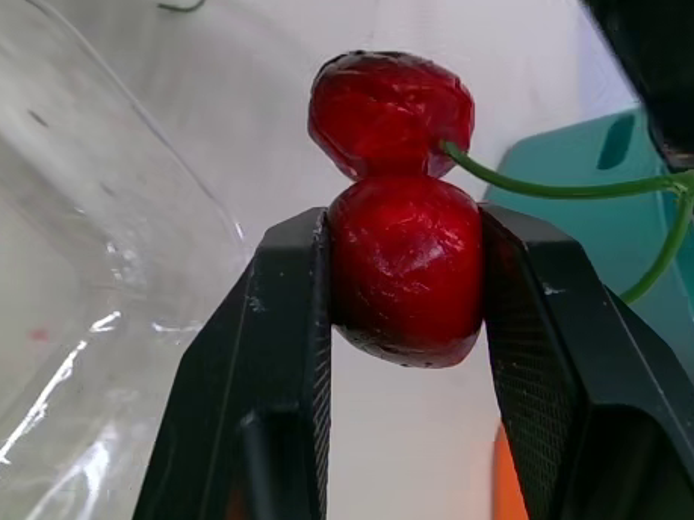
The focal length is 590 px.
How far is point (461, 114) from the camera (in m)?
0.102
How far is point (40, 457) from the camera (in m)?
0.210
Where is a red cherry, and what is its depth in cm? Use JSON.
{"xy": [384, 108], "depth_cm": 9.8}
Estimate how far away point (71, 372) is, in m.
0.226
